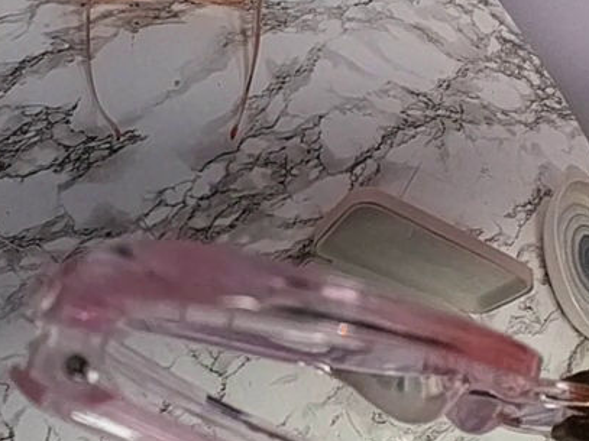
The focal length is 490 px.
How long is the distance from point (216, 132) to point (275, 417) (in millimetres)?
208

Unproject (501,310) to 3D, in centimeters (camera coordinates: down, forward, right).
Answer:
(8.0, 41.2, 18.8)

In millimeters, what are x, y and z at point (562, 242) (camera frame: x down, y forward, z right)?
(22, 469, 285)

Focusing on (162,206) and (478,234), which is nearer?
(162,206)

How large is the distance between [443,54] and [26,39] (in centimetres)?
42.0

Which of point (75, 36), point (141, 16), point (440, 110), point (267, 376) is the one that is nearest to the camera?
point (267, 376)

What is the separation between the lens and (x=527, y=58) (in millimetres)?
592

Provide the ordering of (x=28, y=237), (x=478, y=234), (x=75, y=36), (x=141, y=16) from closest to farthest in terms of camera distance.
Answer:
(x=28, y=237)
(x=75, y=36)
(x=141, y=16)
(x=478, y=234)

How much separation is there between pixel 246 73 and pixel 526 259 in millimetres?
318

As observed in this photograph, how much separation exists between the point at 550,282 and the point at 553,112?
0.811ft

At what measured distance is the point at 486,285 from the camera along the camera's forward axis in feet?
1.119

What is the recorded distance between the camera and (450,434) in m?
0.349

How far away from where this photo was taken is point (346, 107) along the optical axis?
0.419m

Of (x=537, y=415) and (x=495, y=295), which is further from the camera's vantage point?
(x=495, y=295)

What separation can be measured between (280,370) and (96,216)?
0.159 metres

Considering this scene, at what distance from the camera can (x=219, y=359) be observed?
30.1cm

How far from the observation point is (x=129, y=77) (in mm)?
346

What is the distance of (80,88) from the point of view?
1.075 ft

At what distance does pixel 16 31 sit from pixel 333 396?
365 millimetres

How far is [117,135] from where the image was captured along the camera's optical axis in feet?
1.074

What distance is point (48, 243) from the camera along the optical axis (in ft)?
0.928

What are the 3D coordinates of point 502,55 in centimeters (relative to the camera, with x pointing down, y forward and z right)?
(-21.0, 56.6, 26.9)

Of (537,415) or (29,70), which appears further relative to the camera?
(29,70)
